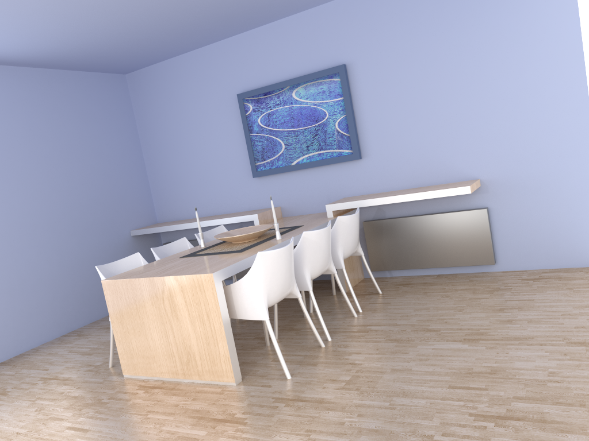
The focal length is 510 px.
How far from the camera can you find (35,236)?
499 centimetres

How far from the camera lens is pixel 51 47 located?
4.61m

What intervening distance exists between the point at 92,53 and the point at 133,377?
10.6ft

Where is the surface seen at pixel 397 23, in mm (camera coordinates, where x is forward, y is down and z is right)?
(4545, -1755, 915)

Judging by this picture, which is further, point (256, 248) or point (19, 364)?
point (19, 364)

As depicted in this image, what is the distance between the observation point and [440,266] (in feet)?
15.4

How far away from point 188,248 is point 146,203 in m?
1.89

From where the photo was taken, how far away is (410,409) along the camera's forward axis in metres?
2.49

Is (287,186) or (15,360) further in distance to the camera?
(287,186)

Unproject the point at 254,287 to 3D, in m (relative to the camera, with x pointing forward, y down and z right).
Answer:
(3.13, 0.41, -0.25)

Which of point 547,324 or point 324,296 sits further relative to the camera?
point 324,296

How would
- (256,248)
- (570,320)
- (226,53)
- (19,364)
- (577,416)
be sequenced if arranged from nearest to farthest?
(577,416)
(570,320)
(256,248)
(19,364)
(226,53)

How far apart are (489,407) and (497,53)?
118 inches

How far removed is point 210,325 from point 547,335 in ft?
6.65

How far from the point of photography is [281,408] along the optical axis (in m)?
2.74

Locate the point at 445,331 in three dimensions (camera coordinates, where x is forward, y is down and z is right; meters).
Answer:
(3.39, 0.74, 1.00)

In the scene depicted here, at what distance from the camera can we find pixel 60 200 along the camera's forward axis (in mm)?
5270

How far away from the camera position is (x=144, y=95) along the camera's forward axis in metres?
6.12

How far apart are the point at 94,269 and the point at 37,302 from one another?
0.73m

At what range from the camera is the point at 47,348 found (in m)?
4.75

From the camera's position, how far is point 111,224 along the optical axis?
228 inches

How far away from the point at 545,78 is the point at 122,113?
454 cm

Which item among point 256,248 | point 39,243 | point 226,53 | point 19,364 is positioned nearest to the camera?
point 256,248
